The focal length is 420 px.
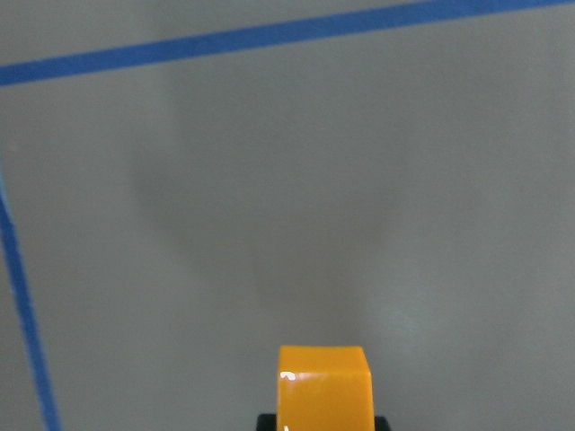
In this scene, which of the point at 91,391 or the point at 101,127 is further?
the point at 91,391

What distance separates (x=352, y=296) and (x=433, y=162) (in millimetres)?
80

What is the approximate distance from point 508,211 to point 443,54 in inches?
3.29

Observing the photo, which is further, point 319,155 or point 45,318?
point 45,318

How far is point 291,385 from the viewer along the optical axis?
13.3 cm

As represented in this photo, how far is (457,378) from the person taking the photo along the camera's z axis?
0.221 metres

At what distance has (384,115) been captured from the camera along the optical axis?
20.4cm

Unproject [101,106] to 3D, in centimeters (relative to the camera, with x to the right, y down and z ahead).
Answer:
(-9.5, -5.5, 21.0)

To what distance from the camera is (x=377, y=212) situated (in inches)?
8.30

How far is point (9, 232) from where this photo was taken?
22.3 centimetres

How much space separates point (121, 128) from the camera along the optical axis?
21.1 centimetres

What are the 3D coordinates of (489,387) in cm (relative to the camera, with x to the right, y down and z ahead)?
(10.7, 9.2, 22.1)

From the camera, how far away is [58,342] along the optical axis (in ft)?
0.757

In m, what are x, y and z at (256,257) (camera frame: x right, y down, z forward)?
(-0.017, 0.023, 0.218)

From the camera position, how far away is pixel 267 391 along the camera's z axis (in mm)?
228

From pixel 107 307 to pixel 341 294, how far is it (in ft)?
0.417

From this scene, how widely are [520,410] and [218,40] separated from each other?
248 mm

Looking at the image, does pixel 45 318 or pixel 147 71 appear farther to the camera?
pixel 45 318

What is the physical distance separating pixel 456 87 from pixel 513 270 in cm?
9.7

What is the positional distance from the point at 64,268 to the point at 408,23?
0.216m

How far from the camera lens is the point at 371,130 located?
0.205 m
